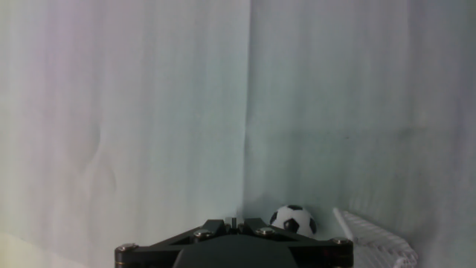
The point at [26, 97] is 0.0 cm above the table.
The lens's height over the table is 25.4 cm.
